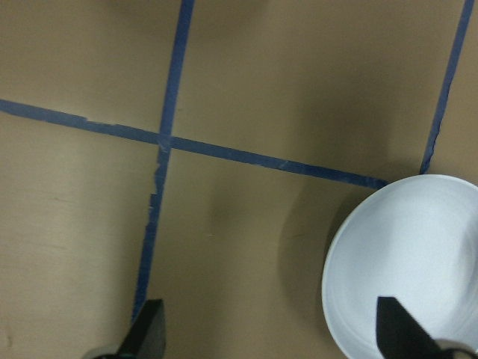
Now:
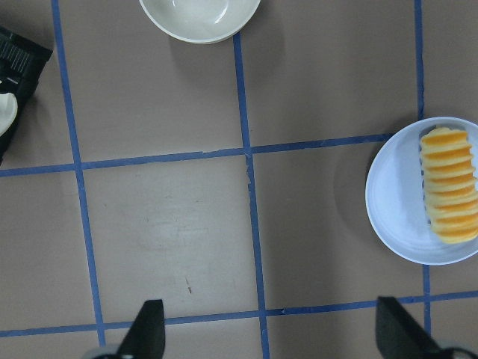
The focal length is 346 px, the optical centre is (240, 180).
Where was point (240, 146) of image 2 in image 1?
[155, 129]
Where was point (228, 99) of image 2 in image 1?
[156, 47]
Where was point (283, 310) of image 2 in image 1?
out of view
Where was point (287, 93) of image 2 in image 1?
[254, 71]
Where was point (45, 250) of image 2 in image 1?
out of view
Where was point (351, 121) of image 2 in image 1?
[332, 145]
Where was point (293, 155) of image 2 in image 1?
[235, 170]
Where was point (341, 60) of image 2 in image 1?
[345, 51]
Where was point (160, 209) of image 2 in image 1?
out of view
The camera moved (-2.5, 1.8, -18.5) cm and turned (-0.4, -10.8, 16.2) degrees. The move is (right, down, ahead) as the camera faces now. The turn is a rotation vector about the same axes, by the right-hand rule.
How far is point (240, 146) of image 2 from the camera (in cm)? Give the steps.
In image 1: (155, 129)
Lens distortion: small
Corrected for the turn = (155, 129) rotated by (0.4, 10.8, -16.2) degrees = (210, 144)
Shift in x = 210 - 240 = -30 px
Pixels from centre = 210 - 240 = -30 px
Depth = (focal length · move right - pixels from centre · move ahead) / shift = (346 · (-2.5) - (-30) · (-18.5)) / (-30) = (-865 - 555) / (-30) = -1420 / (-30) = 47.3 cm
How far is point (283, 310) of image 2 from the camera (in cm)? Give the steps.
In image 1: out of view, so can't triangulate
Depth ≈ 50.8 cm
